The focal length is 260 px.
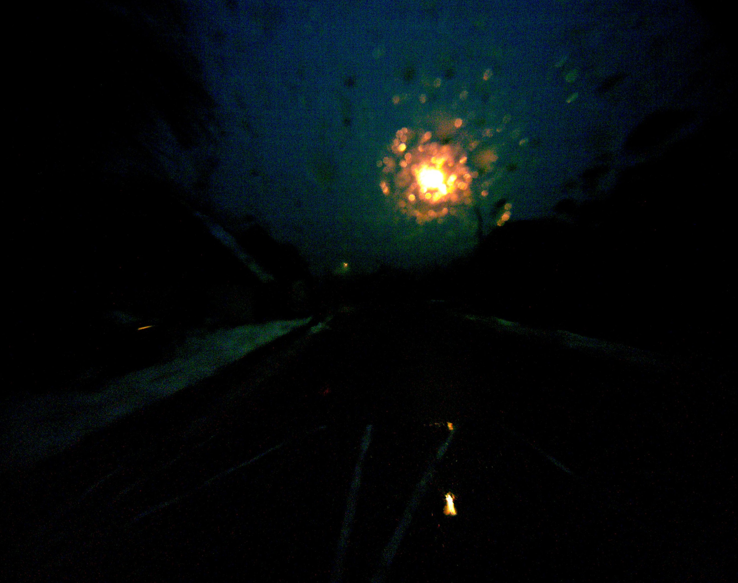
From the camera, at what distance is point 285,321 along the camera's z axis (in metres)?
16.9

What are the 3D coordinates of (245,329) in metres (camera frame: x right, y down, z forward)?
(-6.18, 1.74, 12.86)

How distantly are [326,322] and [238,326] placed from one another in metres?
4.82

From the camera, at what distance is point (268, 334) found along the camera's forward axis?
9.81 metres

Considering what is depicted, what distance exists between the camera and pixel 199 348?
788cm

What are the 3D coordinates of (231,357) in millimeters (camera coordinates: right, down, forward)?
(-3295, 1507, 6148)

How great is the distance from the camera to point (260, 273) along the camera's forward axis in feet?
52.3

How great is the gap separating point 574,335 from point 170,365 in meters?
11.1

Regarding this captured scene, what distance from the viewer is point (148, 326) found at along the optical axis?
5.13m

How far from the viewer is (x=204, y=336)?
10.7 meters

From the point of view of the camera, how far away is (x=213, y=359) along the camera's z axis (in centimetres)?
607

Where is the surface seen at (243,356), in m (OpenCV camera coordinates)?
(-3.18, 1.56, 6.50)

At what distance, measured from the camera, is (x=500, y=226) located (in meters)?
36.6

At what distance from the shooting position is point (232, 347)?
743cm

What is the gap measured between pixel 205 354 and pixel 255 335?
10.3 feet
